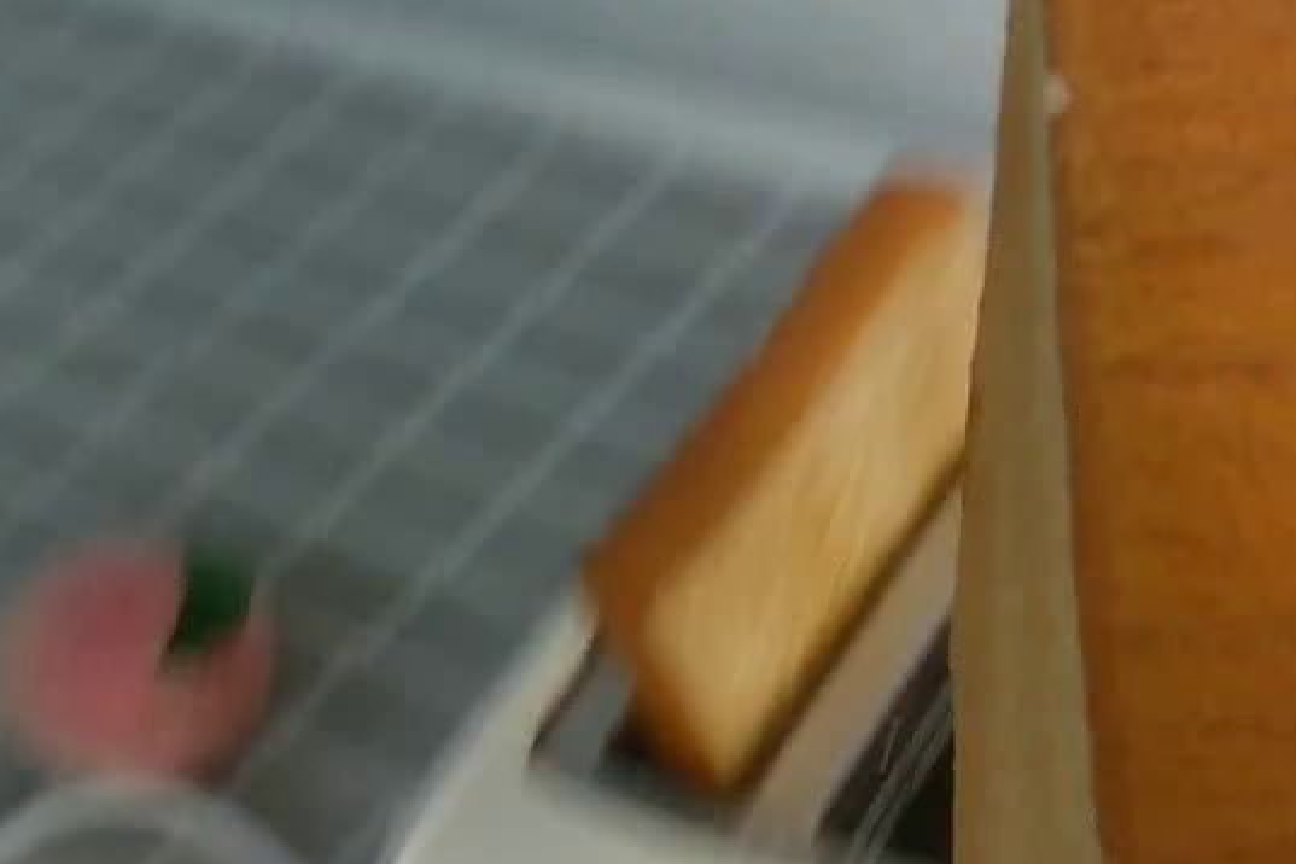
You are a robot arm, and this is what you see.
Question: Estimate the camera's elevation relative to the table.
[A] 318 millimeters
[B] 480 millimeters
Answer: [B] 480 millimeters

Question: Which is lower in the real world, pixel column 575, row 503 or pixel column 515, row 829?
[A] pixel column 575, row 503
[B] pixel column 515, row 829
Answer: [A] pixel column 575, row 503

